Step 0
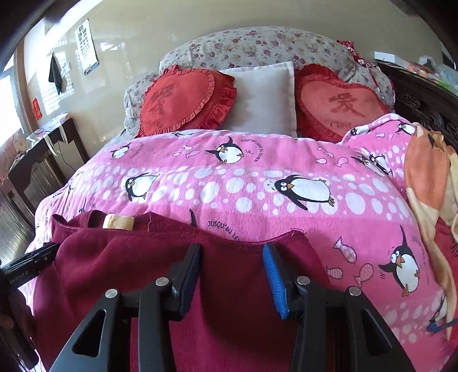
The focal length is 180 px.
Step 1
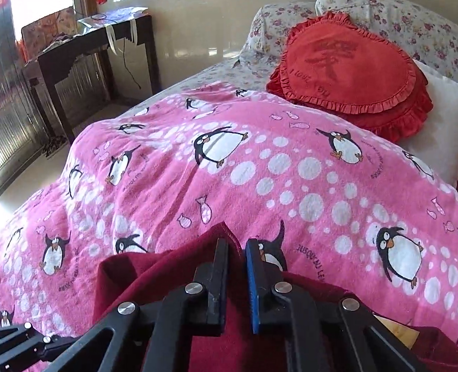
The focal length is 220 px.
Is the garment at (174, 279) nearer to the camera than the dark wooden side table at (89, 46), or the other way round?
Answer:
garment
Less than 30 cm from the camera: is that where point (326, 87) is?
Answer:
No.
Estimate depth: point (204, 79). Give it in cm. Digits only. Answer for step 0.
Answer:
43.4
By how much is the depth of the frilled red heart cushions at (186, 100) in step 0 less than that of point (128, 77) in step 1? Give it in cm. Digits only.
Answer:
115.7
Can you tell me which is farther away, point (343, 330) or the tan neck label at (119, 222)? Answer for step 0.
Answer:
tan neck label at (119, 222)
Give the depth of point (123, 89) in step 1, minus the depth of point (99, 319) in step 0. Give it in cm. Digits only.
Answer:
172.4
